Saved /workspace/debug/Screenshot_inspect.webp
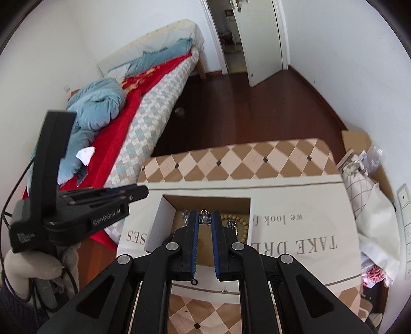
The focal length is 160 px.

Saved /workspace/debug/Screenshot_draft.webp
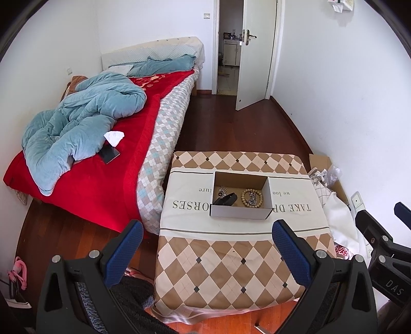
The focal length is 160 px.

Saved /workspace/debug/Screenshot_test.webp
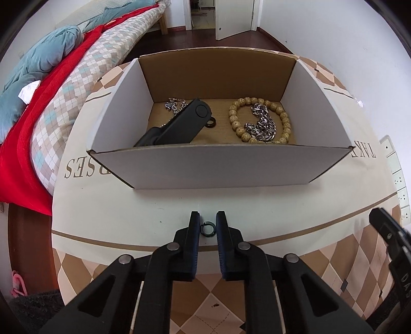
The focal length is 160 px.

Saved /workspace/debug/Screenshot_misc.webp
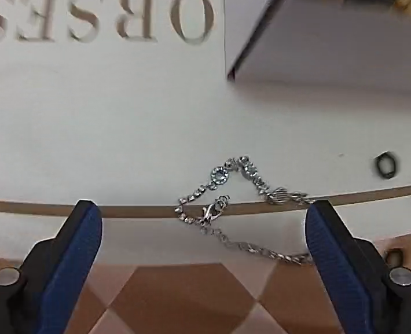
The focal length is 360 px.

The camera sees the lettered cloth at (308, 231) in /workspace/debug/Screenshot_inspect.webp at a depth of 0.251 m.
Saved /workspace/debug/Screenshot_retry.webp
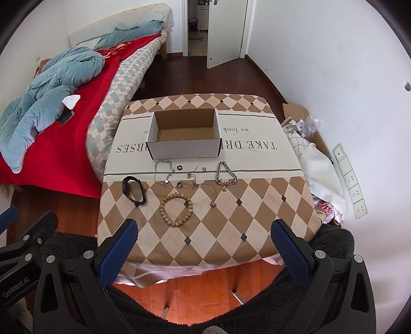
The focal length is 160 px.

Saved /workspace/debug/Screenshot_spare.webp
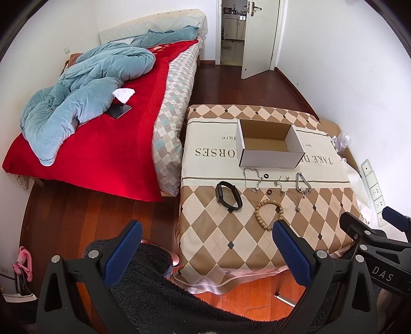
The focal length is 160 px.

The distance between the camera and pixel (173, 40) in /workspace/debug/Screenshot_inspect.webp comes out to 1.394 m.
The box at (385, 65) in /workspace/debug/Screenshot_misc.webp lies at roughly 0.130 m from the camera.
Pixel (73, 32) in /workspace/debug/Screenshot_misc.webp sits 0.143 m from the camera.
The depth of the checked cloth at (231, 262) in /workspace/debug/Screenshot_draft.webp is 0.375 m.
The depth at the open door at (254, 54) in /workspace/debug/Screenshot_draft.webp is 1.421 m.
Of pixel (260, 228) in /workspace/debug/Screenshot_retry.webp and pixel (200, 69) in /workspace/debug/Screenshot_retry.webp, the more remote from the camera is pixel (200, 69) in /workspace/debug/Screenshot_retry.webp.
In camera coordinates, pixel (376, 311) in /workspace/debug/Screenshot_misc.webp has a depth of 0.071 m.
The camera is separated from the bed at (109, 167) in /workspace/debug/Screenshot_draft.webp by 0.520 m.
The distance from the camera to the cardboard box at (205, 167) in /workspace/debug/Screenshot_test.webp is 0.098 m.
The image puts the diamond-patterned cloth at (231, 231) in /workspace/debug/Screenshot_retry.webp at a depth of 0.329 m.
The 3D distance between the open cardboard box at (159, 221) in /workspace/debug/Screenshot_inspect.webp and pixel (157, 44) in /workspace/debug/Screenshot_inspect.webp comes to 2.156 m.
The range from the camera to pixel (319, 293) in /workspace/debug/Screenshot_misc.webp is 0.149 m.
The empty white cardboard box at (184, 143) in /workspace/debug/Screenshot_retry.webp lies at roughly 0.373 m from the camera.
